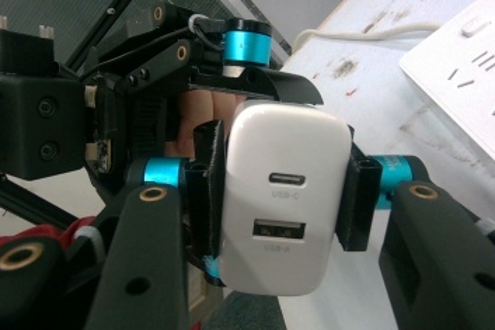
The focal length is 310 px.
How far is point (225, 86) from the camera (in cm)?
11.1
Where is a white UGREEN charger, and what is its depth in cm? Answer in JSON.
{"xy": [290, 141], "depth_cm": 8.6}
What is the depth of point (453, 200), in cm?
7.4
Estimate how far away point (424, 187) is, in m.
0.079
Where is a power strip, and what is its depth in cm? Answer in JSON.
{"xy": [474, 66], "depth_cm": 16.5}
